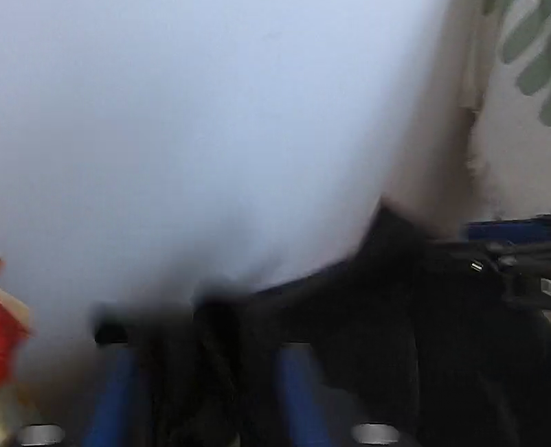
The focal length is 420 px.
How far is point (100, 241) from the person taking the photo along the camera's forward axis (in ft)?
0.762

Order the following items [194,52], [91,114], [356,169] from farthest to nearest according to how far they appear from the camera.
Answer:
[356,169] > [194,52] > [91,114]

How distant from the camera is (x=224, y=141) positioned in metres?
0.268

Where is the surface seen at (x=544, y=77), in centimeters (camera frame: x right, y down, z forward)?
(30.5, -16.2, 38.2)

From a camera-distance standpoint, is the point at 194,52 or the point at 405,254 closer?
the point at 194,52

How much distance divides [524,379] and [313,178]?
226 mm

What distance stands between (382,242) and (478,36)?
35.6 centimetres

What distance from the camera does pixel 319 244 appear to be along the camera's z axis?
0.403m

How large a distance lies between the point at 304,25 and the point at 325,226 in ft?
0.623

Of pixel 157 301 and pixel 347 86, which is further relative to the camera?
pixel 347 86

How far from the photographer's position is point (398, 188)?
0.473m

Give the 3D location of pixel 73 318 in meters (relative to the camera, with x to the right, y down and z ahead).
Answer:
(-0.126, 0.060, 0.240)

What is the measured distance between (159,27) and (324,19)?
0.135 meters

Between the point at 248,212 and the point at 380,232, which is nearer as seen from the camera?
the point at 380,232

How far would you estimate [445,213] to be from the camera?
0.603 meters

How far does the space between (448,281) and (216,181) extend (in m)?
0.166

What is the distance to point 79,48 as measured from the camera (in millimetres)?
175

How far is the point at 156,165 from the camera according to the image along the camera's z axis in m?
0.239

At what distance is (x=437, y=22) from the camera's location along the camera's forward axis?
1.291 feet

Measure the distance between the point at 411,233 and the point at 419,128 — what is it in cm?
23.2

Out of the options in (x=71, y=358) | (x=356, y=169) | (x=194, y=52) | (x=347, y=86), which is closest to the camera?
(x=194, y=52)

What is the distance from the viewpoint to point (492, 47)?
425 mm

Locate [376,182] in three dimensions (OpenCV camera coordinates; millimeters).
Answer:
(106, -42, 433)
